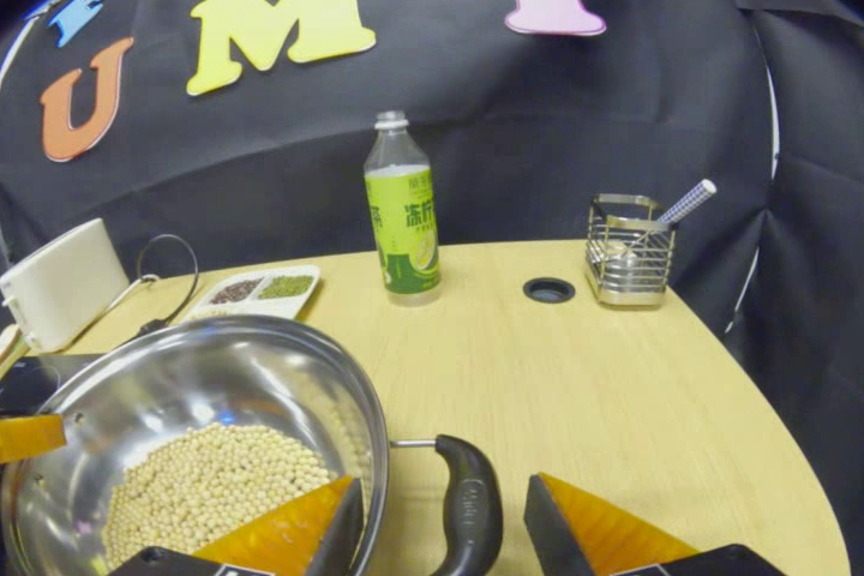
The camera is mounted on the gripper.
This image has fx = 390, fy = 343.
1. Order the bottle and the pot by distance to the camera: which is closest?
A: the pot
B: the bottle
A: the pot
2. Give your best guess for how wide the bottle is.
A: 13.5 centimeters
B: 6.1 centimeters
B: 6.1 centimeters
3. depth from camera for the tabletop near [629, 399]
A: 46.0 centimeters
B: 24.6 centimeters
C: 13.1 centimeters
B: 24.6 centimeters
